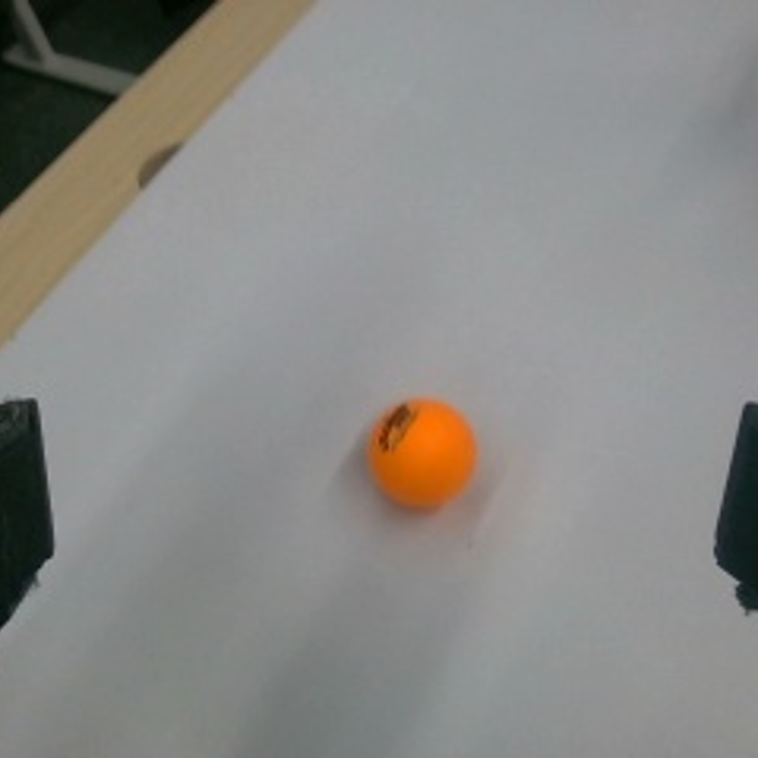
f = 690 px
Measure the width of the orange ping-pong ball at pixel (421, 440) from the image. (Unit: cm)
3.9
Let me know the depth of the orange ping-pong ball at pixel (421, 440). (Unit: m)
0.246
